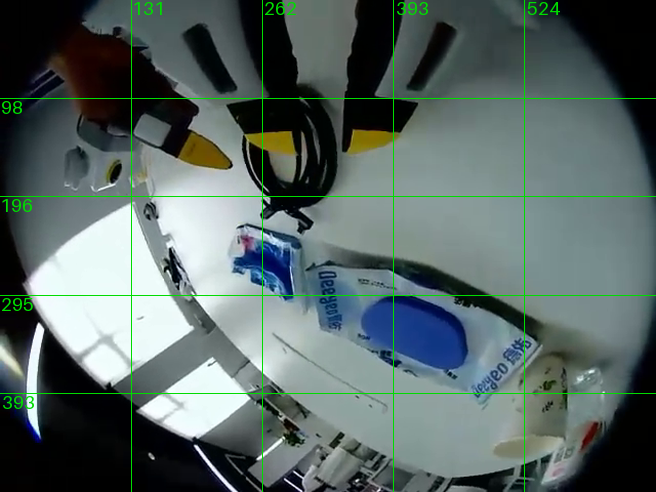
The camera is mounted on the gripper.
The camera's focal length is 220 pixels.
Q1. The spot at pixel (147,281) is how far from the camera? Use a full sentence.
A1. The estimated depth of the spot at pixel (147,281) from the camera is 1790 mm.

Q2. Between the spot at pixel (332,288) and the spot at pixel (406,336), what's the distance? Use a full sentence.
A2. The straight-line distance between the spot at pixel (332,288) and the spot at pixel (406,336) is 83 mm.

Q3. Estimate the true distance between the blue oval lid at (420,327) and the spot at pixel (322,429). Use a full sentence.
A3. The distance of the blue oval lid at (420,327) from the spot at pixel (322,429) is about 3109 mm.

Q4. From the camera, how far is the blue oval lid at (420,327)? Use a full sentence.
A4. From the viewpoint of this photo, the blue oval lid at (420,327) is 158 mm away.

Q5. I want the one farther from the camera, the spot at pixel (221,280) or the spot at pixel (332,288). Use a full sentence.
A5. Depth comparison of the spot at pixel (221,280) and the spot at pixel (332,288): the farther is the spot at pixel (221,280).

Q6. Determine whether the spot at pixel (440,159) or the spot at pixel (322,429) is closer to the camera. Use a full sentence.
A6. Between the spot at pixel (440,159) and the spot at pixel (322,429), the one closer to the camera is the spot at pixel (440,159).

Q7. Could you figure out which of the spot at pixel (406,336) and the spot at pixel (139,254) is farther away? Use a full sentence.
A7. Of the two, the spot at pixel (406,336) and the spot at pixel (139,254), the farther is the spot at pixel (139,254).

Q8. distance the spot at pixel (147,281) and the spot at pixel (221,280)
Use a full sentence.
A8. The actual distance between the spot at pixel (147,281) and the spot at pixel (221,280) is close to 2094 mm.

